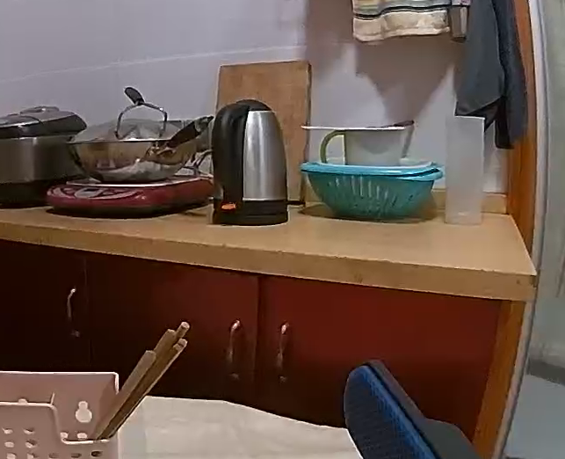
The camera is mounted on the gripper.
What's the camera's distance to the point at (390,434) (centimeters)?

That's 10.2 cm.

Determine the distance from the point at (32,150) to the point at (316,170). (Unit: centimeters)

That's roughly 68.2 cm.

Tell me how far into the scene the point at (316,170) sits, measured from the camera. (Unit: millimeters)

It's 1096 mm away.

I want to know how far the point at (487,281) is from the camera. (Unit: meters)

That's 0.710 m.

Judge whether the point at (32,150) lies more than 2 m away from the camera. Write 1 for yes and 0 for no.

0

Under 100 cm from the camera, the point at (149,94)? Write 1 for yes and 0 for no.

0

